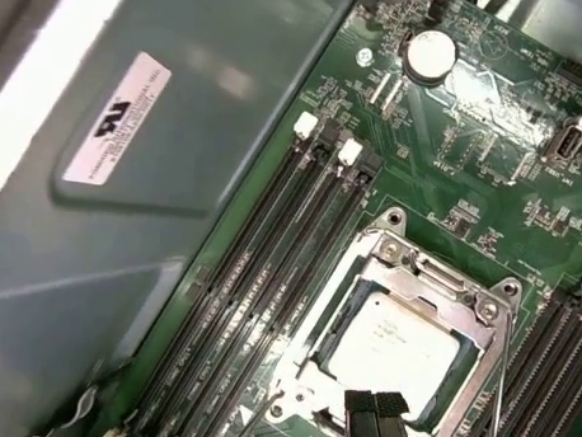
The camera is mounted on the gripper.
Need the closer of the spot at pixel (466, 277) and the spot at pixel (50, 48) to the camera.
spot at pixel (50, 48)

please estimate depth for the spot at pixel (125, 56)
Answer in millimetres. Just the number.
96

The cpu cover at (439, 272): more than 500 millimetres from the lens or not? Reply YES or NO.
NO

Camera distance of the spot at pixel (418, 88) in millimetres? Just the number.
207

